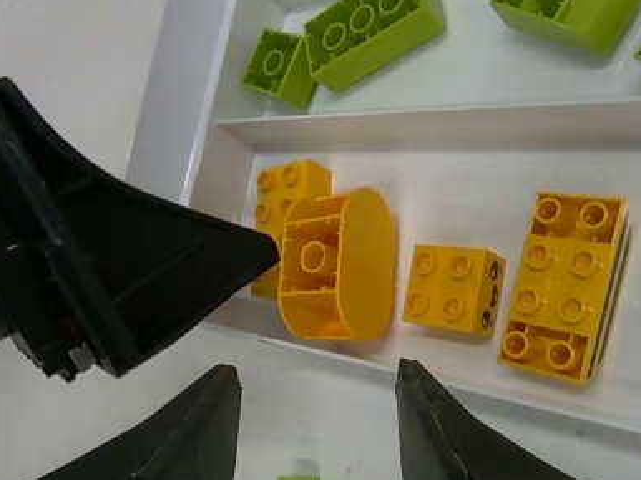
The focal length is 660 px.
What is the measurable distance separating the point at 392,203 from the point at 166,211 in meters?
0.105

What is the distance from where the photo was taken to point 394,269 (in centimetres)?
28.4

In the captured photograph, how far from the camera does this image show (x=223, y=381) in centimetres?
12.9

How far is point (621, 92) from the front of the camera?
0.796ft

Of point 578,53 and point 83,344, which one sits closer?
point 83,344

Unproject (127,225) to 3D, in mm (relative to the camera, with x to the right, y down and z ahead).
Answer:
(-67, -5, 232)

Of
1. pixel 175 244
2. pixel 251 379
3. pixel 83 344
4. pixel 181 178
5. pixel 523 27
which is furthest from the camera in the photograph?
pixel 181 178

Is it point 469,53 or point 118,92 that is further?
point 118,92

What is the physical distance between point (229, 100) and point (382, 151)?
90 mm

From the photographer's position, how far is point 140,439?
0.097 meters

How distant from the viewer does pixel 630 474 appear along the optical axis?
0.211 metres

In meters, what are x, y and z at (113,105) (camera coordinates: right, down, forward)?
(-0.149, -0.096, 0.485)

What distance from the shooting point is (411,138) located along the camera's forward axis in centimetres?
29.3

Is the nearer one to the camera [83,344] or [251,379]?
[83,344]

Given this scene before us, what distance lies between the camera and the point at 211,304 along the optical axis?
247 millimetres

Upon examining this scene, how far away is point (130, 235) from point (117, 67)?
303 mm

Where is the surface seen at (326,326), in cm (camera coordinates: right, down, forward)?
(0.2, 3.6, 26.8)

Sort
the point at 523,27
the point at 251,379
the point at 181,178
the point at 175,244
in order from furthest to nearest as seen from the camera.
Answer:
1. the point at 181,178
2. the point at 251,379
3. the point at 523,27
4. the point at 175,244

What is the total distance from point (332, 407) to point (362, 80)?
0.157 m

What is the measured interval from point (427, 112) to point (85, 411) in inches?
11.83

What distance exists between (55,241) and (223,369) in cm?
9.3

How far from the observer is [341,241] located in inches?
10.05

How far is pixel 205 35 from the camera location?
407 millimetres
